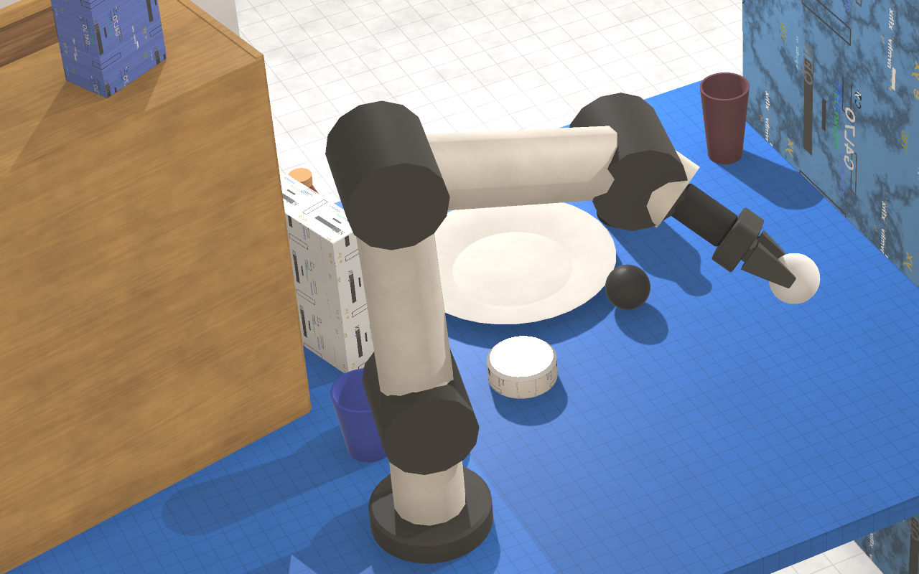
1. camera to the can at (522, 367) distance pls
323 cm
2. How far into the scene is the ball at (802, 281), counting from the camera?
295 cm
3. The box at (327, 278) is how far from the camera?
321 cm
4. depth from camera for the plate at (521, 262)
344 cm
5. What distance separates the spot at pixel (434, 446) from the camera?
293 cm
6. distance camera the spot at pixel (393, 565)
302 cm
